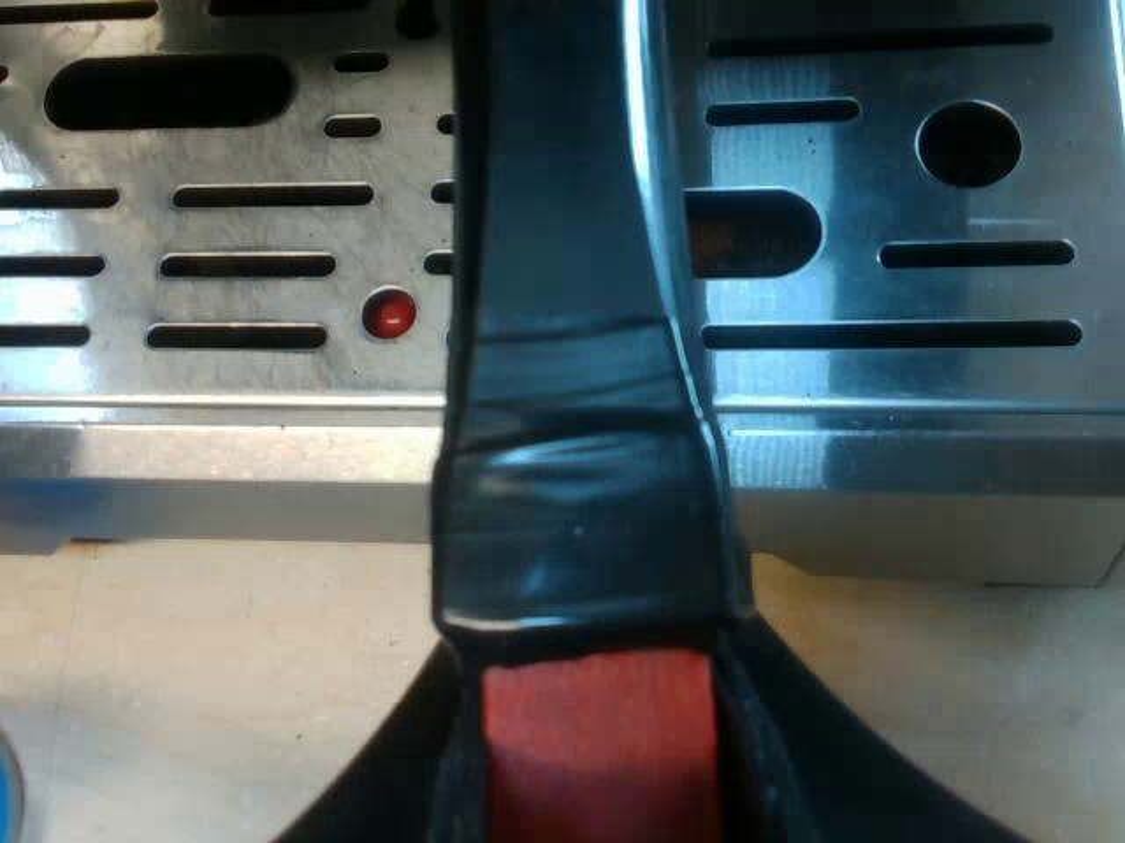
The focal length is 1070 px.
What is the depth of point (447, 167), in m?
0.22
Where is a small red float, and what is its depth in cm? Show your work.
Pixel: (389, 315)
Opposite edges: (361, 313), (415, 313)
Apparent size = 415 − 361 = 54 px
Physical size ≈ 1.1 cm
Distance = focal length × physical size ÷ apparent size = 1070 × 1.1 ÷ 54 = 21.8 cm
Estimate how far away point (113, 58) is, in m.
0.24
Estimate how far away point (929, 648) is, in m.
0.23
